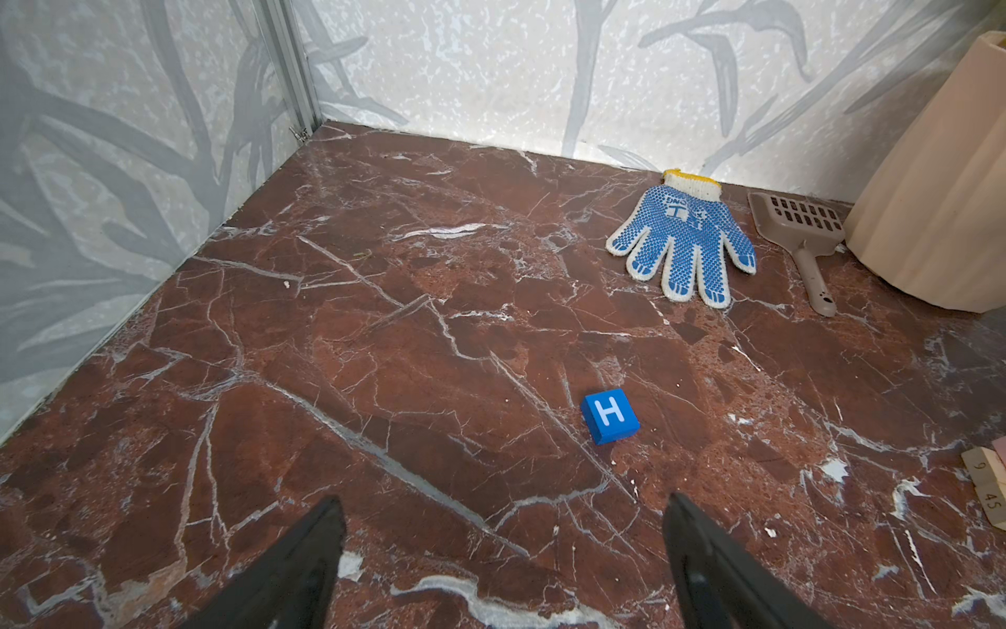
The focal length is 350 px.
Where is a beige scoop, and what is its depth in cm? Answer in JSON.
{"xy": [801, 226], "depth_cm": 39.7}
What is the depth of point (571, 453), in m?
0.244
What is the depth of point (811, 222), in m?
0.402
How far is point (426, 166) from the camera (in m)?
0.452
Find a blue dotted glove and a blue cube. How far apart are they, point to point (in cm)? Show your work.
Blue dotted glove: at (682, 224), depth ≈ 41.0 cm
Blue cube: at (609, 415), depth ≈ 24.6 cm
Gap in the image plane ≈ 21.3 cm
Depth gap = 41.0 − 24.6 = 16.4 cm
Distance = √(gap in the image plane² + depth gap²) = √(21.3² + 16.4²) = 26.9 cm
